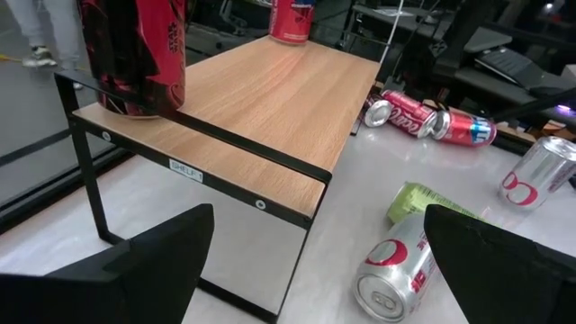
**Shift needed to aim at the red can at 292,17, excluding any forward motion?
(A) left 0.8 cm and up 11.6 cm
(B) left 0.8 cm and down 11.6 cm**
A

**Along the tool's pointing axis, how far past the tip is the green can at 417,196?
(A) 11.4 cm
(B) 49.1 cm
(C) 23.7 cm**
C

**Would the red can at 292,17 remain out ahead of the end effector after it moves 71 cm forward?
(A) No
(B) Yes**
A

